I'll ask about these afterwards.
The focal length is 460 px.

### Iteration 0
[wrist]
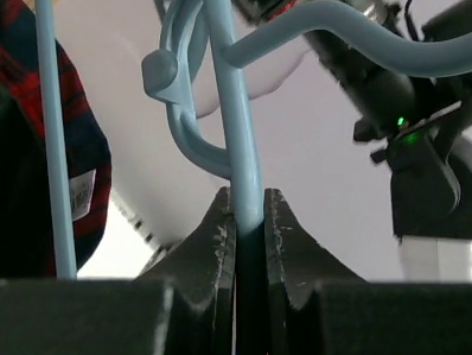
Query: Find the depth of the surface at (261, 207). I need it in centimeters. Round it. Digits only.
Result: 11
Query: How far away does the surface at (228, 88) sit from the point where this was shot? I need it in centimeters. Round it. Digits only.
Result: 11

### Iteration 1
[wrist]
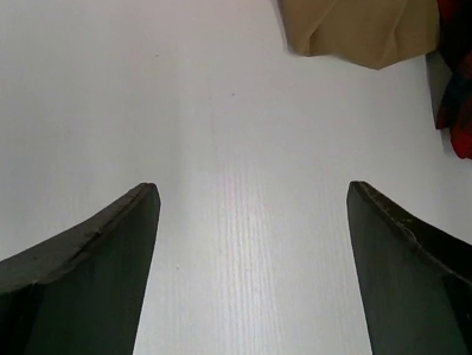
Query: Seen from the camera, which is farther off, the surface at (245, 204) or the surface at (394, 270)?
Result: surface at (245, 204)
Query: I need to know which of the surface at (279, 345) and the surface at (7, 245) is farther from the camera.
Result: surface at (279, 345)
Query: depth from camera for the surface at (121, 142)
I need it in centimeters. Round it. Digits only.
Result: 35
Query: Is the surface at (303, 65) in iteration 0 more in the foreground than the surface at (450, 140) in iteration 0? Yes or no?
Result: No
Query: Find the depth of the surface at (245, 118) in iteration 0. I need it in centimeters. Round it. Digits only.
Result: 11
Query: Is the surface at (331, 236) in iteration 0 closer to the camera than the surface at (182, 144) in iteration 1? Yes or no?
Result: No
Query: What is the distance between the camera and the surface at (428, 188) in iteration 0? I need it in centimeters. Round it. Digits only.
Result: 33
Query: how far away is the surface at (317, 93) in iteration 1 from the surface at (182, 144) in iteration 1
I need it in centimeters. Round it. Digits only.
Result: 13
